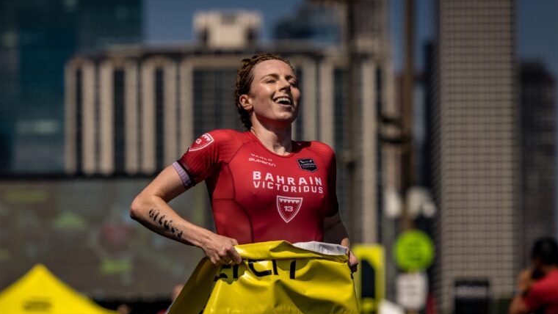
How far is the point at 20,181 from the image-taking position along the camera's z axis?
1393 inches

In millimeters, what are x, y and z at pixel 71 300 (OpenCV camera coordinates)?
(-2516, 1741, 15670)

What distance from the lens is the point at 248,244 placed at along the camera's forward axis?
444 cm

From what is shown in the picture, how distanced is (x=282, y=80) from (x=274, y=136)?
210 millimetres

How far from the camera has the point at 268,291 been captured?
4.38m

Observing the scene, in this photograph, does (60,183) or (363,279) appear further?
(60,183)

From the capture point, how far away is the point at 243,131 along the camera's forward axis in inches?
193

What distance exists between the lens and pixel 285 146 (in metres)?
4.85

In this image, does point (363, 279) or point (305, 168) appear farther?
point (363, 279)

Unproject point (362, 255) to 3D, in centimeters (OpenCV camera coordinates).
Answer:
(135, 159, 2086)

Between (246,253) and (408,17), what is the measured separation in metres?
25.2

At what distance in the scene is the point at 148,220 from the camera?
4488 mm

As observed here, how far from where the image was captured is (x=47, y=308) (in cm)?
1572

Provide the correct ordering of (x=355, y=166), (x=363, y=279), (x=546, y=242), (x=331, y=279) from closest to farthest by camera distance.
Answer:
(x=331, y=279) → (x=546, y=242) → (x=363, y=279) → (x=355, y=166)

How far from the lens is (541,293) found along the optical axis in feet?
25.5

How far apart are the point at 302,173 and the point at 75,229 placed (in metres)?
31.3

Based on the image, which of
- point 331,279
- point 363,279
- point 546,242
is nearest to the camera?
point 331,279

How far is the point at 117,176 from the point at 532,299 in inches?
1131

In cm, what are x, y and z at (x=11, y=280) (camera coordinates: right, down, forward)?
(-729, 337, 3518)

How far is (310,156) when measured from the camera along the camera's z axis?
4.86m

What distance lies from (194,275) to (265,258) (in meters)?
0.27

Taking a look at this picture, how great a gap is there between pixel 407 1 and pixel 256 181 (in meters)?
25.6
